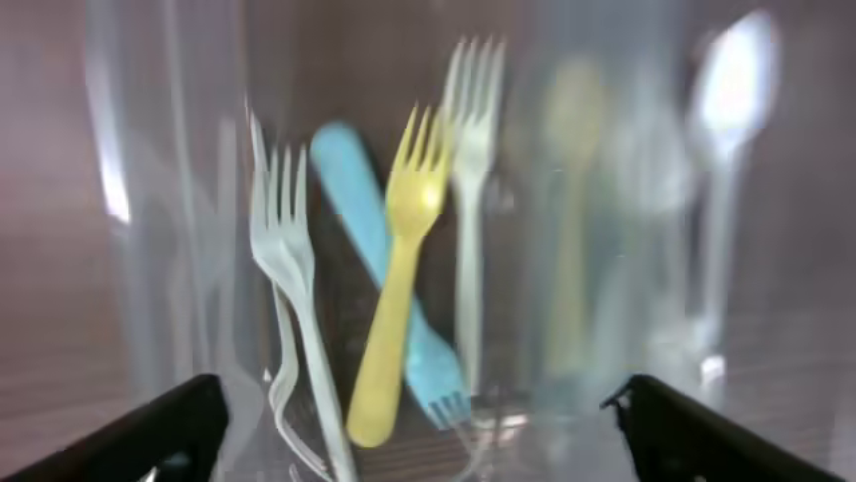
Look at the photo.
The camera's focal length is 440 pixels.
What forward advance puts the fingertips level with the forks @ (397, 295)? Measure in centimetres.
9.7 centimetres.
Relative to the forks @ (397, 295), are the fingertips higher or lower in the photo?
Lower.
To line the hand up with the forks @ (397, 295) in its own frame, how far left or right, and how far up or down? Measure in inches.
Left by 0.5 inches and down by 1.5 inches.
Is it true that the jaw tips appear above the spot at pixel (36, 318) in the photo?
No.
